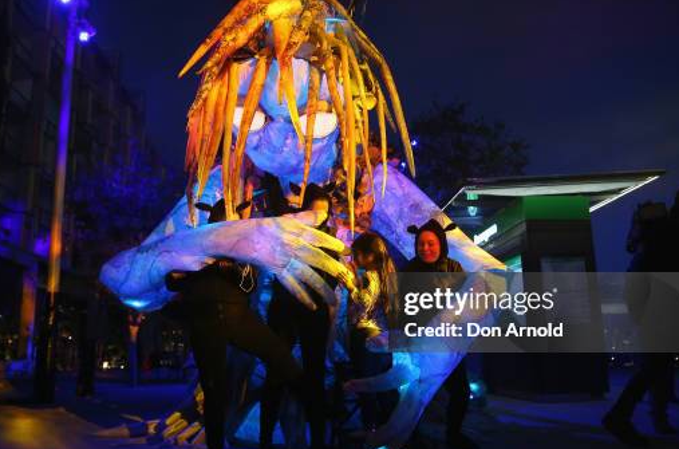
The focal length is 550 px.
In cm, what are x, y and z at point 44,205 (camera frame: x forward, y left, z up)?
(2265, 1249, 80)

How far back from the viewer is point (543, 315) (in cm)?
786

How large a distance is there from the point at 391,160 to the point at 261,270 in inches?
67.3

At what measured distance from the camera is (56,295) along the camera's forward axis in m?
8.48

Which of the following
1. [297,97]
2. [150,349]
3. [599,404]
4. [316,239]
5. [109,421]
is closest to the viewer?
[316,239]

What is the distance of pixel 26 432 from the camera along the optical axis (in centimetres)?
476

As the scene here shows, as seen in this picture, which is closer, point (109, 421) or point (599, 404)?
point (109, 421)

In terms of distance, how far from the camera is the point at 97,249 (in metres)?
20.4

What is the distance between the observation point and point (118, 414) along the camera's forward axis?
6252mm

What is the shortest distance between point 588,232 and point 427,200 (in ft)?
13.8

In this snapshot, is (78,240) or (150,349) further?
(78,240)

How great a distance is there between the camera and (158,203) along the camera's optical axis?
18683 millimetres

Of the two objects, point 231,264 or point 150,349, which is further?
point 150,349

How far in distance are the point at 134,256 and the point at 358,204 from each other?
70.6 inches

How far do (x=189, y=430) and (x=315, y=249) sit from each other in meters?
2.00

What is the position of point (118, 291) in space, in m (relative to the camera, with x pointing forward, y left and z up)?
(3.58, 1.47, -0.45)

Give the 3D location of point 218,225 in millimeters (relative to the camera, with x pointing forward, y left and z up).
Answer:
(3147, 700, -8)

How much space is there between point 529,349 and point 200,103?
18.8ft

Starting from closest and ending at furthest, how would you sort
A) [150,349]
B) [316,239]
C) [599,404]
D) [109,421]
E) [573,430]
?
[316,239]
[573,430]
[109,421]
[599,404]
[150,349]

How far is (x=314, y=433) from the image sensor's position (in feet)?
11.3

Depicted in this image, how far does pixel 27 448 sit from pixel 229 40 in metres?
3.24

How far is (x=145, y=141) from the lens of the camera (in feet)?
124

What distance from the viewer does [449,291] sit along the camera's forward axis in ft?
12.6
